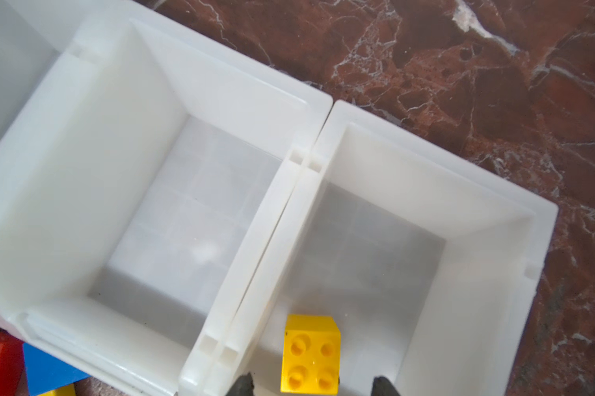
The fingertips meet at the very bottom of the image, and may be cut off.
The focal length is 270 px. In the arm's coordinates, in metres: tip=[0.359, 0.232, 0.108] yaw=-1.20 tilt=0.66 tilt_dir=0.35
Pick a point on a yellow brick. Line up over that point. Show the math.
Yellow brick: pixel (311, 354)
Going straight down, the gripper lands at: (303, 353)
Gap right in the picture ≈ 0.004 m
Gap up in the picture ≈ -0.001 m
Picture right, in the arm's axes = (cos(yaw), sin(yaw)) = (cos(-1.20), sin(-1.20)) = (0.362, -0.932)
Picture up, in the arm's axes = (-sin(yaw), cos(yaw)) = (0.932, 0.362)
Move = gap right * picture right + gap up * picture up = 0.004 * (0.362, -0.932) + (-0.001) * (0.932, 0.362) = (0.001, -0.004) m
Target = tip + move = (0.359, 0.232) + (0.001, -0.004) = (0.360, 0.228) m
Length of the move = sqrt(0.001^2 + (-0.004)^2) = 0.004 m
Lined up to begin with (within 0.02 m)? 0.004 < 0.02, so yes
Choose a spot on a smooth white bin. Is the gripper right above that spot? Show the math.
Smooth white bin: pixel (484, 293)
Going straight down, the gripper lands at: (303, 353)
Gap right in the picture ≈ 0.095 m
Gap up in the picture ≈ 0.031 m
Picture right, in the arm's axes = (cos(yaw), sin(yaw)) = (cos(-1.20), sin(-1.20)) = (0.362, -0.932)
Picture up, in the arm's axes = (-sin(yaw), cos(yaw)) = (0.932, 0.362)
Move = gap right * picture right + gap up * picture up = 0.095 * (0.362, -0.932) + 0.031 * (0.932, 0.362) = (0.063, -0.077) m
Target = tip + move = (0.359, 0.232) + (0.063, -0.077) = (0.422, 0.155) m
Length of the move = sqrt(0.063^2 + (-0.077)^2) = 0.099 m
Lined up (within 0.02 m)? 0.099 >= 0.02, so no
